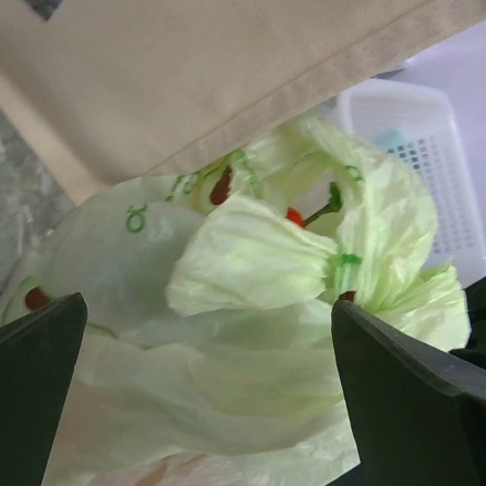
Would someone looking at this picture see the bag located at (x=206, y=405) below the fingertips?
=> yes
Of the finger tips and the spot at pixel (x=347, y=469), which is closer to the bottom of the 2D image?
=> the spot at pixel (x=347, y=469)
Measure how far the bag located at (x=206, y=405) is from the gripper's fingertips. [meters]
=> 0.037 meters
